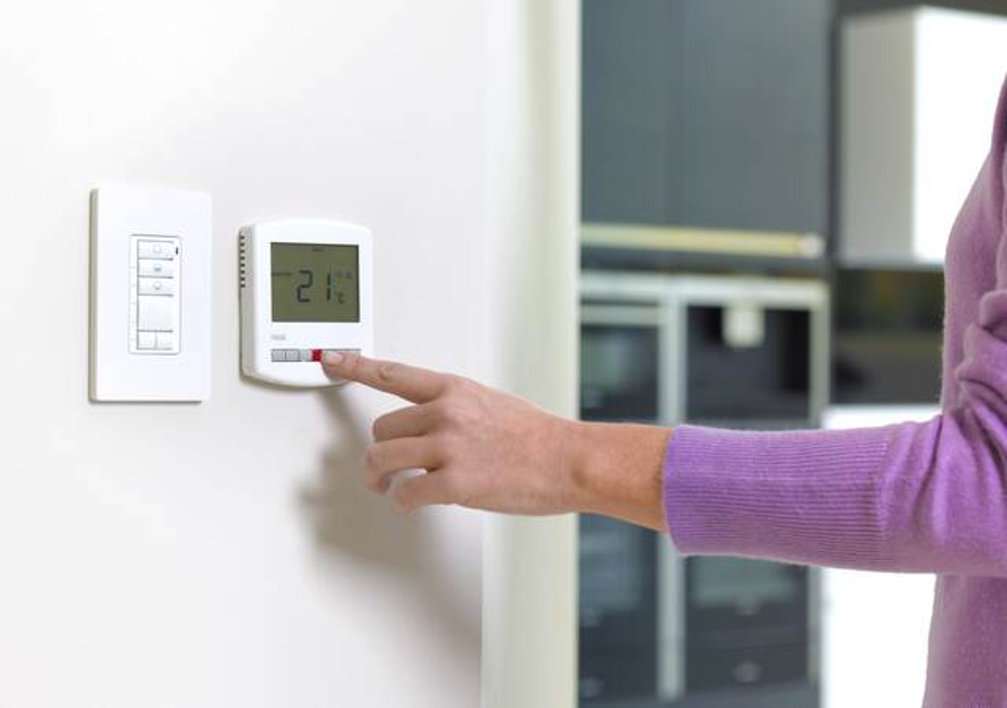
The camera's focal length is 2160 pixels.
How far from the camera would you say the white wall plate seen at (x=150, y=295) is? Use metres. Round it. -> 1.2
need distance the white wall plate seen at (x=150, y=295) to pixel (x=403, y=63)
Use metres. Round it. -> 0.2
If I'm looking through this camera, how far away is the thermostat white casing seen at (x=304, y=298)? Use metres. Round it. -> 1.2
What's the depth to pixel (x=368, y=203)? Use metres. Round it. -> 1.3
Determine whether pixel (x=265, y=453) is positioned at a distance of less than 1.9 m from the camera. Answer yes or no. -> yes
